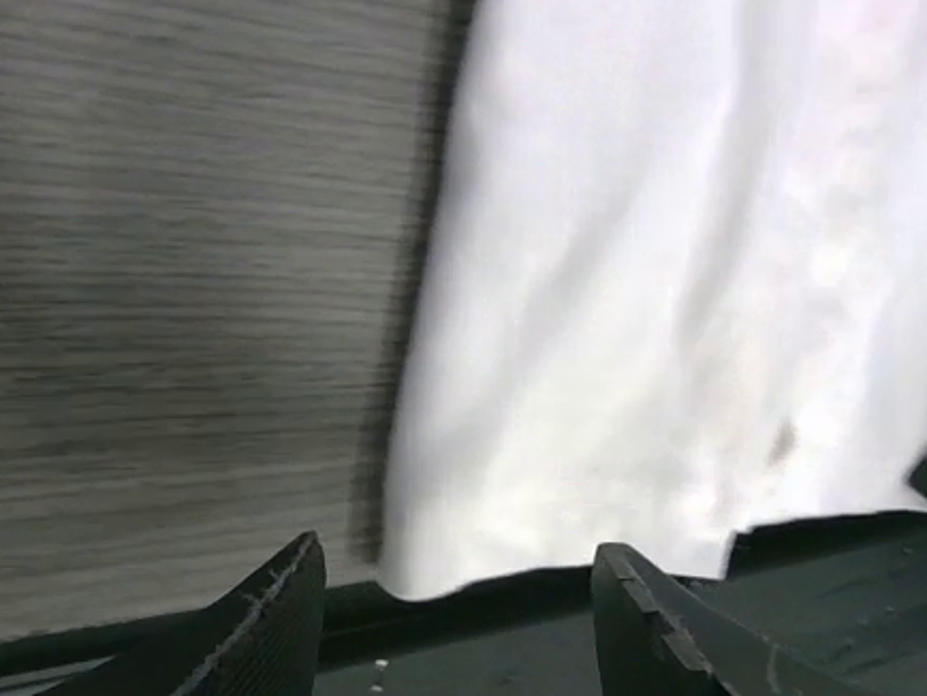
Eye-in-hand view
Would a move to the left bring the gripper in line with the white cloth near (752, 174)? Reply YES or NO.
NO

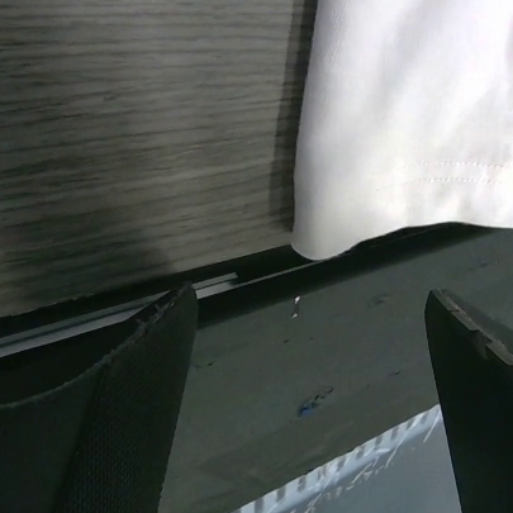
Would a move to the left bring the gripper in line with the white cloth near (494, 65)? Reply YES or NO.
NO

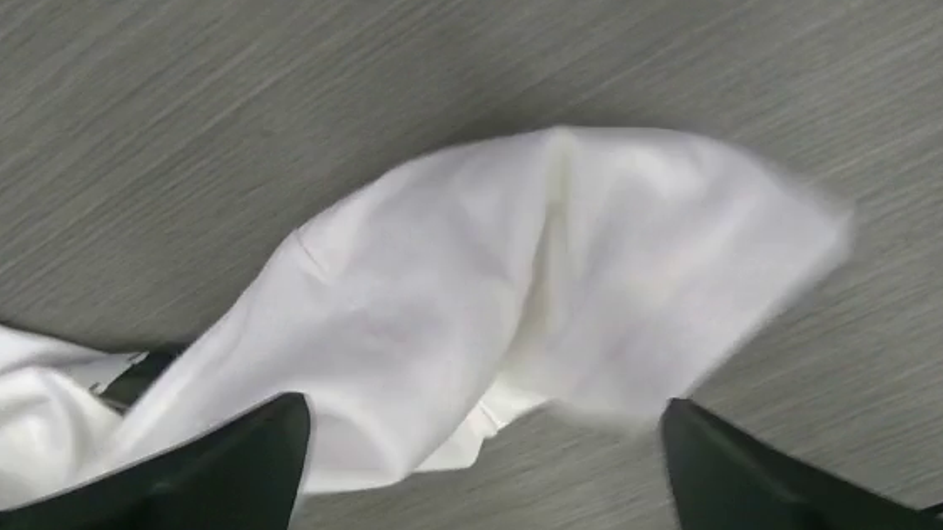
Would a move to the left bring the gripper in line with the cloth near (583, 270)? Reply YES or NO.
NO

